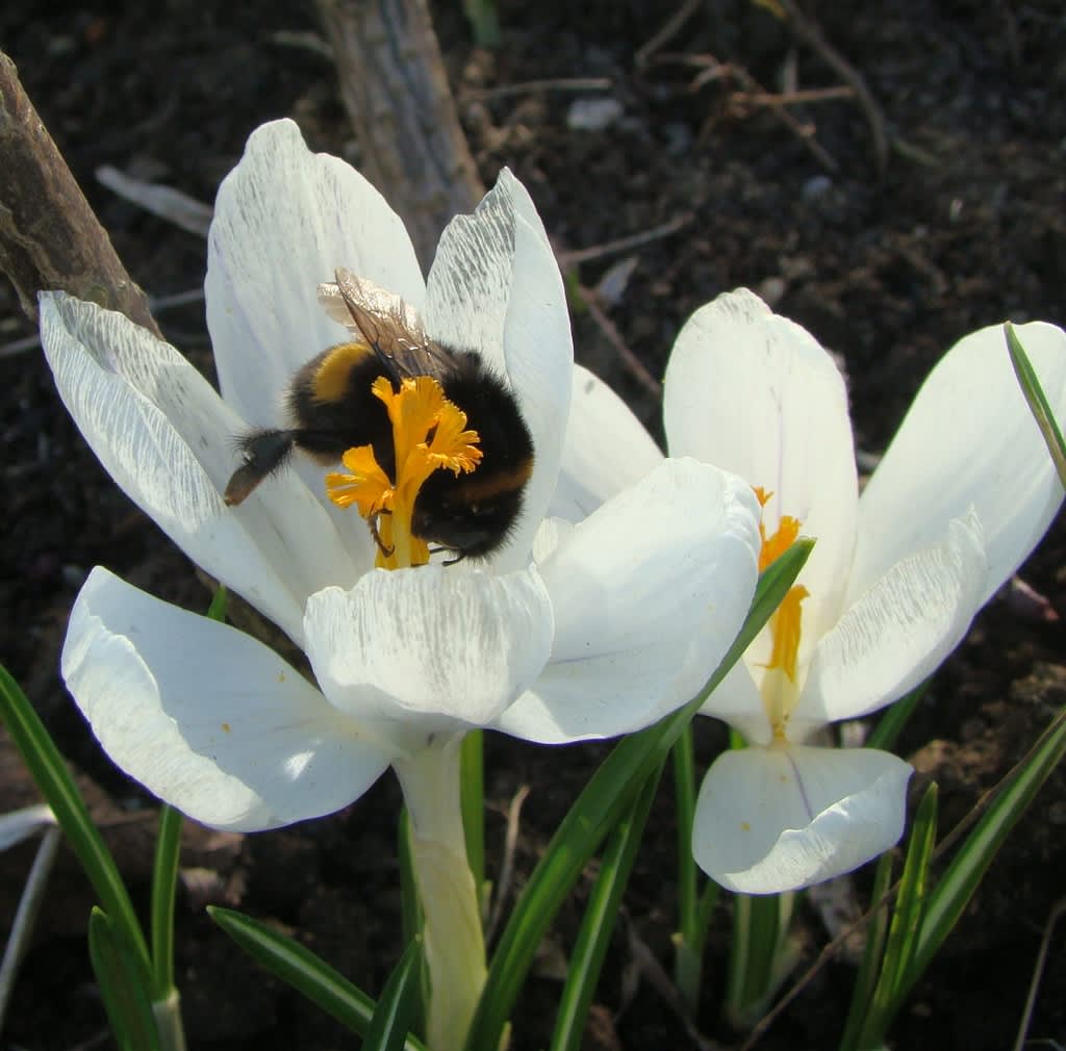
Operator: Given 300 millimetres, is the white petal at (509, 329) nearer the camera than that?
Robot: yes
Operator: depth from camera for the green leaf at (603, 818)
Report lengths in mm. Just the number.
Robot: 182
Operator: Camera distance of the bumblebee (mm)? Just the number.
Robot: 184
